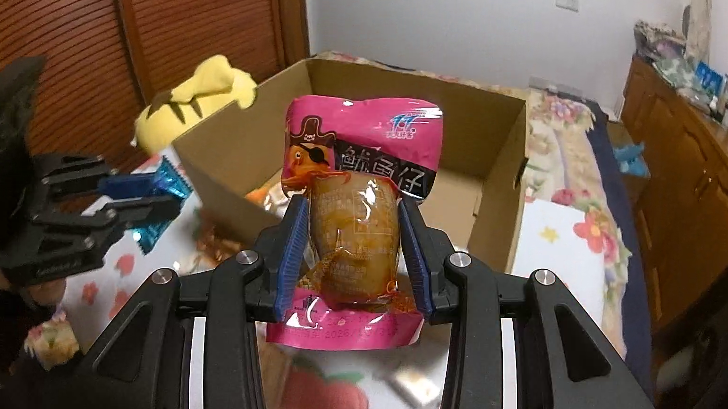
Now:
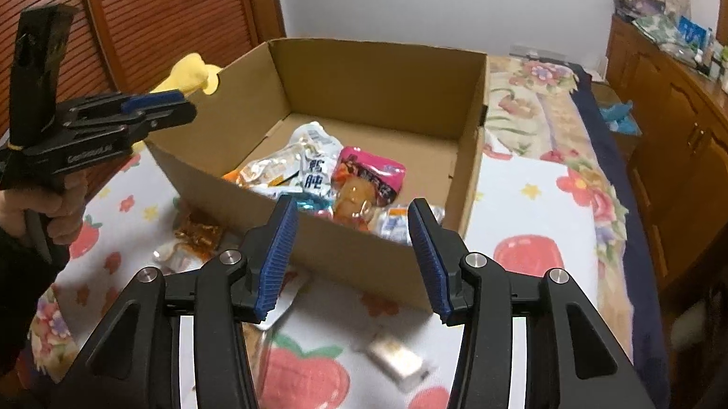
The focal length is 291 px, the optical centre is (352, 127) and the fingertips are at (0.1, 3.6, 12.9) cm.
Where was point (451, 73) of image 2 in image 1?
[489, 116]
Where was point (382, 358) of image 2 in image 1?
[402, 386]
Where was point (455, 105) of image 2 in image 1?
[487, 146]
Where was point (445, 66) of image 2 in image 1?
[484, 107]
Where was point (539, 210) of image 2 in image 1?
[556, 253]
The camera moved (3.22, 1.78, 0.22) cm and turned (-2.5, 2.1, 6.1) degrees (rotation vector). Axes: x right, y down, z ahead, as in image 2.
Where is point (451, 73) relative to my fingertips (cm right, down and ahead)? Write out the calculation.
In image 1: (489, 116)
Lens distortion: too large to triangulate
Depth ≈ 31.5 cm
Right of the camera ≈ 11.3 cm
Down from the camera ≈ -6.1 cm
From the fingertips = (right, down, depth) - fingertips = (11.3, -6.1, 31.5) - (0.1, 3.6, 12.9) = (11.2, -9.7, 18.6) cm
Between the fingers? no
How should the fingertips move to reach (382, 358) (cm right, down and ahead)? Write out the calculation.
In image 1: (402, 386)
Lens distortion: too large to triangulate
Depth ≈ 16.1 cm
Right of the camera ≈ 2.2 cm
Down from the camera ≈ 16.8 cm
From the fingertips = (right, down, depth) - fingertips = (2.2, 16.8, 16.1) - (0.1, 3.6, 12.9) = (2.1, 13.2, 3.2) cm
Between the fingers? no
